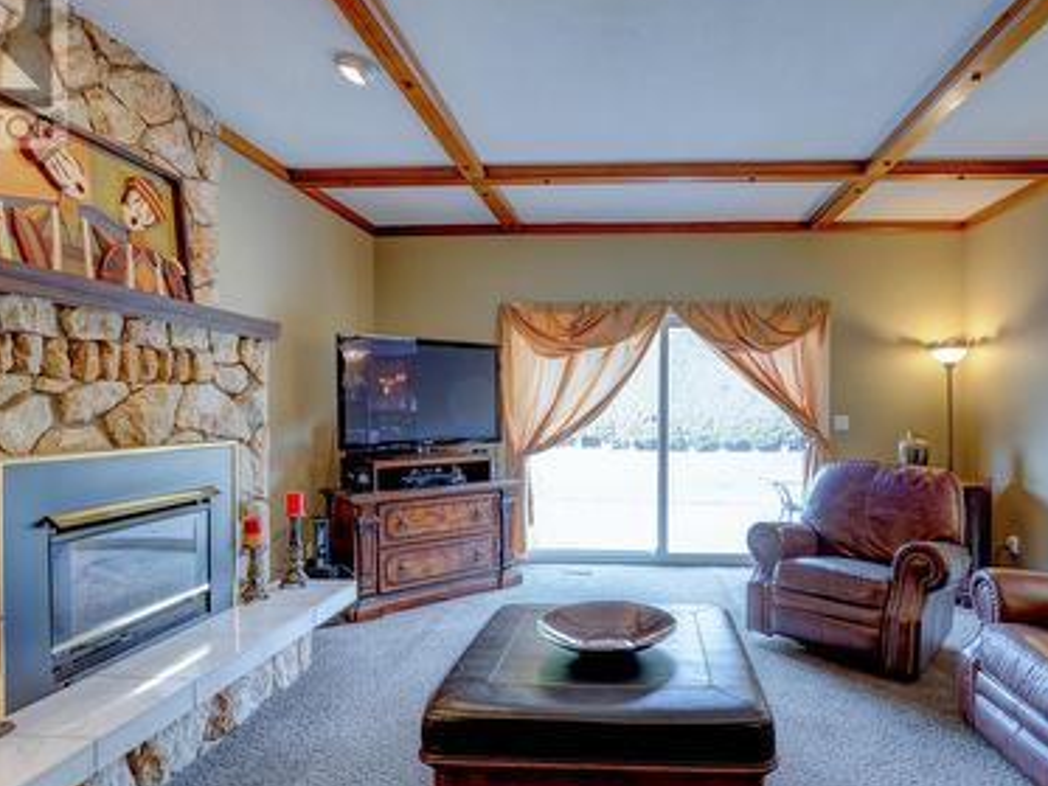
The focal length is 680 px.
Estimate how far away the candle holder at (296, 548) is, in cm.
323.8
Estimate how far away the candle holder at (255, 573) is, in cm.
304.7
